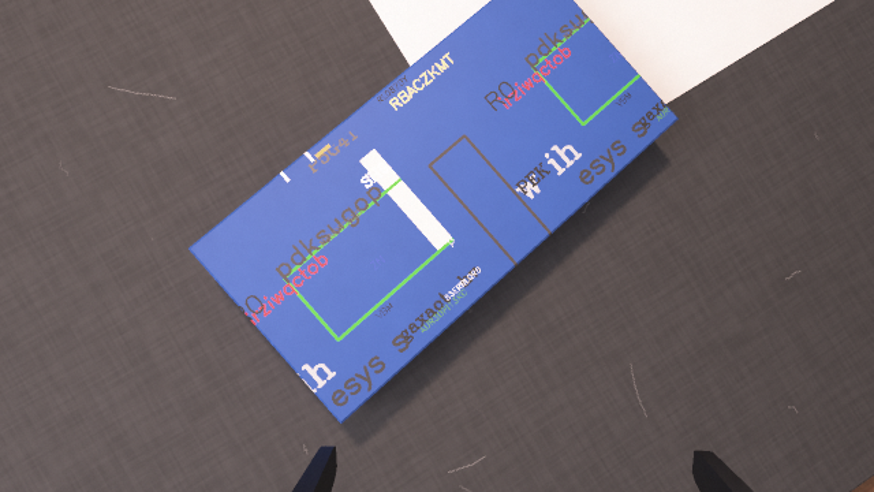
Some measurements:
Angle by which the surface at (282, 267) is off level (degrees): 0 degrees
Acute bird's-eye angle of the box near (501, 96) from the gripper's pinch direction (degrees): 42 degrees
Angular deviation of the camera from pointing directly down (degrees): 7 degrees
